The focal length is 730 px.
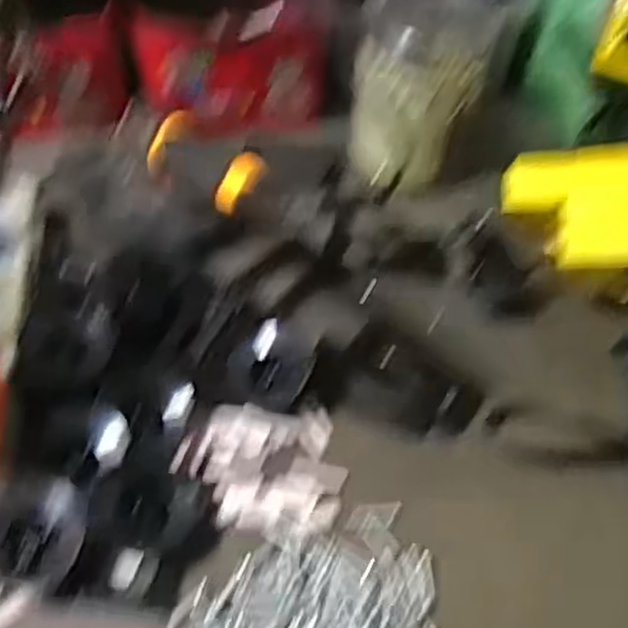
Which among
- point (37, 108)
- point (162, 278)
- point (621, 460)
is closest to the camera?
point (621, 460)

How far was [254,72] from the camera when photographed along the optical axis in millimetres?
551

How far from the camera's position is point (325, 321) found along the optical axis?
0.43m

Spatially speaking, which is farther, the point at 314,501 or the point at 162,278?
the point at 162,278

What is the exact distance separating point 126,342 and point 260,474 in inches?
4.00

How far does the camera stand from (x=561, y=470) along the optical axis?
38.2 centimetres

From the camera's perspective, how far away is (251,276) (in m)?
0.45

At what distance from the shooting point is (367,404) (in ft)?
1.32

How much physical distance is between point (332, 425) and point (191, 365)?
84 mm

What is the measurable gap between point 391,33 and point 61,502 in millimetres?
348

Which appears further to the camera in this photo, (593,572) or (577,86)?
(577,86)

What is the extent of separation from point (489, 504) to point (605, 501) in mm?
59

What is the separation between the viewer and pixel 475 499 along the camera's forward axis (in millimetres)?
369

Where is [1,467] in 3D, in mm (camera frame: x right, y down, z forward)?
(-149, 73, 340)

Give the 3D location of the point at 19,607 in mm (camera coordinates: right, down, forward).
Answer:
(-132, 131, 318)

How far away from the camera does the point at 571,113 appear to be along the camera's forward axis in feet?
1.75

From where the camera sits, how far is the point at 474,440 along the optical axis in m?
0.39

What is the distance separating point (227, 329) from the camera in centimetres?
41.9

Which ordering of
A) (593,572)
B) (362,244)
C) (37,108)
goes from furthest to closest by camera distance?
(37,108) > (362,244) > (593,572)

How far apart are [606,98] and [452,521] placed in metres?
0.32

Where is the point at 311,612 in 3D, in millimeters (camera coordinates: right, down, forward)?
(-1, 134, 322)

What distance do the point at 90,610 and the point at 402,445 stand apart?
174mm

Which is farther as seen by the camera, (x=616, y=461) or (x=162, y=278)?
(x=162, y=278)
